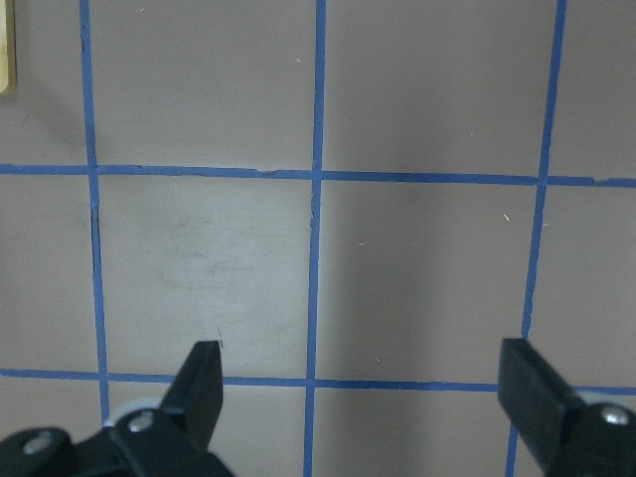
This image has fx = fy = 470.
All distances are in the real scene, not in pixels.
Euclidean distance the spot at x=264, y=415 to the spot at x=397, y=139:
13.6 inches
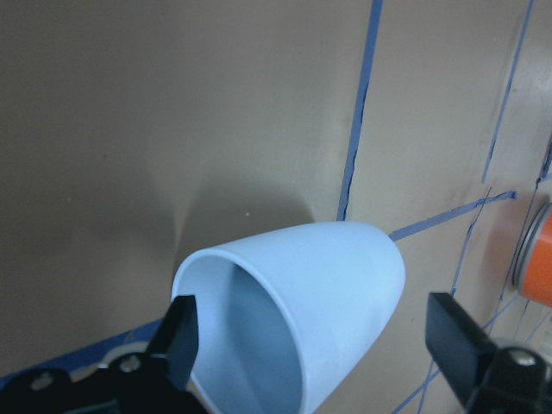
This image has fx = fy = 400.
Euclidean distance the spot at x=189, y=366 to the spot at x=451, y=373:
3.3 inches
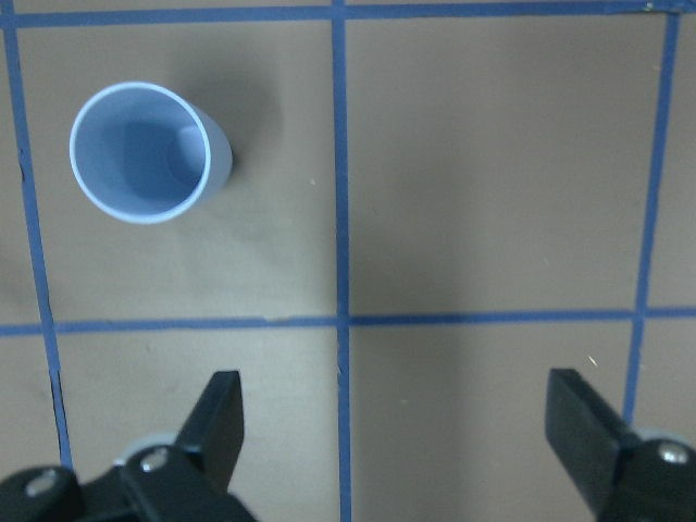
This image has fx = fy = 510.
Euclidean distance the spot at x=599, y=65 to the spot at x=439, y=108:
4.7 inches
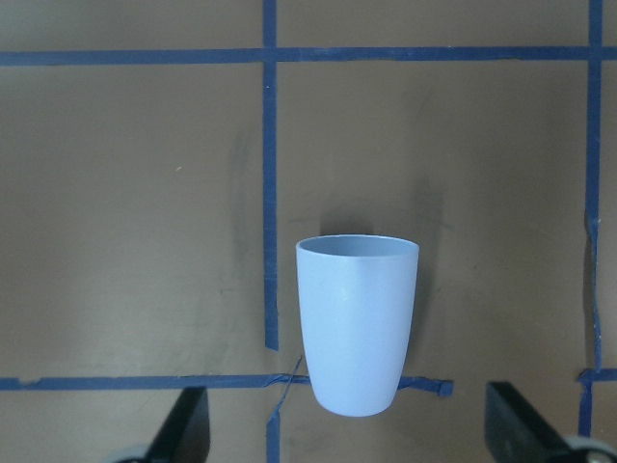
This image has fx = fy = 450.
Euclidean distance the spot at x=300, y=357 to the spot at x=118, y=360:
5.3 inches
